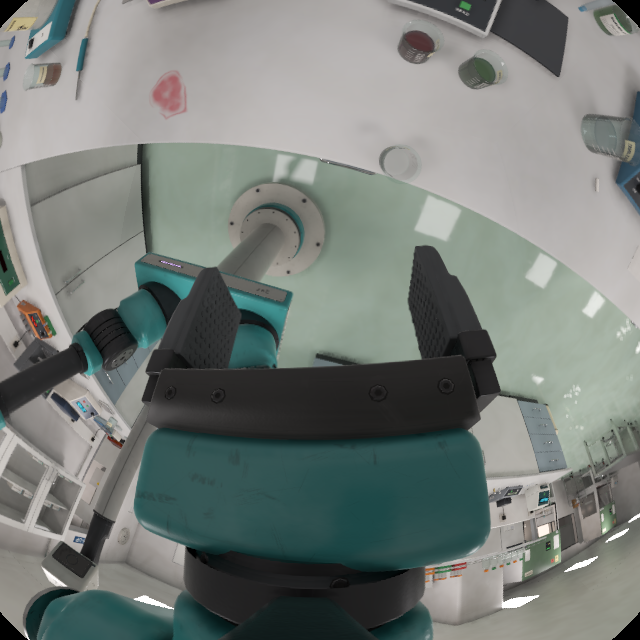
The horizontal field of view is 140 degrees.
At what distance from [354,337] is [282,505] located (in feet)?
5.678

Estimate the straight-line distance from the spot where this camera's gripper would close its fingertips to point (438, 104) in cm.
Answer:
39.5

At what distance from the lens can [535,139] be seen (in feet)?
0.863

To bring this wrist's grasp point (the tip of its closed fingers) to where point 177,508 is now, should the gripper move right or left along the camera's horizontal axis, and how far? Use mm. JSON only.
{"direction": "left", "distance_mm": 34}

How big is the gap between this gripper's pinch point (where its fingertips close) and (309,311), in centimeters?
154.4

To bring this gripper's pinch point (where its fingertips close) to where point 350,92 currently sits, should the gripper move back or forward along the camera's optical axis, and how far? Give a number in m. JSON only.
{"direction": "forward", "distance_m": 0.161}

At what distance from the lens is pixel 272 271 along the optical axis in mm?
1470

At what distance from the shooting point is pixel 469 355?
69mm

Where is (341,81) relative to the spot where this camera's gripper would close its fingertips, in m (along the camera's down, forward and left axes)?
(-0.346, 0.150, -0.034)

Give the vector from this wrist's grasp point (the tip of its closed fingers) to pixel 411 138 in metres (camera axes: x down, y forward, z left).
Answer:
(-0.267, 0.194, -0.145)

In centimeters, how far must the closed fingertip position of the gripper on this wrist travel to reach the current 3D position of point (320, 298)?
147.3

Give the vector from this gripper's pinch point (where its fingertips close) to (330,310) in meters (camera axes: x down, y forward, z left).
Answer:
(-0.041, 1.515, -0.068)

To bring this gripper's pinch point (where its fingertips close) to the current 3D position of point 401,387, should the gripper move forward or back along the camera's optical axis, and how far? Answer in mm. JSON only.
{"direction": "back", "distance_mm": 68}

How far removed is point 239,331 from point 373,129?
51.4 cm

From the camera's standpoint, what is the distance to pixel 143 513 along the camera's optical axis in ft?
0.145

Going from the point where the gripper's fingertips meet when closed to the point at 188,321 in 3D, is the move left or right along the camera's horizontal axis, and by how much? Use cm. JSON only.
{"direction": "left", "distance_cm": 5.3}

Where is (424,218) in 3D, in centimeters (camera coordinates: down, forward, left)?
(-52.2, 120.2, -53.8)

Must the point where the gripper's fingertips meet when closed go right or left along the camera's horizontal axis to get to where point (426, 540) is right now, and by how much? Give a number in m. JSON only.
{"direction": "right", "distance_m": 0.023}

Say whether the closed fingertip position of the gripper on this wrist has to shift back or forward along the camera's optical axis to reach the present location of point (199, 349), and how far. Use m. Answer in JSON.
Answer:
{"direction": "back", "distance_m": 0.028}

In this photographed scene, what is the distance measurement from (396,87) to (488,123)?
16.1 centimetres
